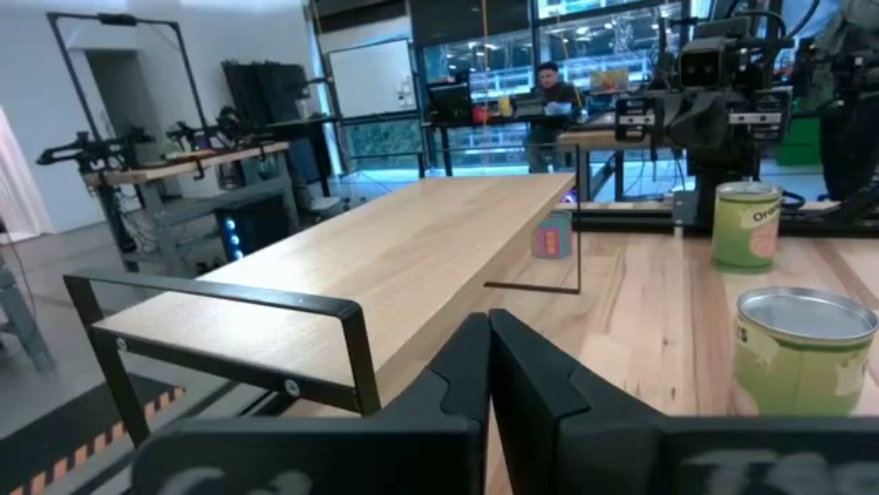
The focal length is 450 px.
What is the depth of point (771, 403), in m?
0.272
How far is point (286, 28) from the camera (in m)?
4.625
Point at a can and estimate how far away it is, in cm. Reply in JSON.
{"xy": [749, 200], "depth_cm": 51.2}
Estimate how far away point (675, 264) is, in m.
0.589
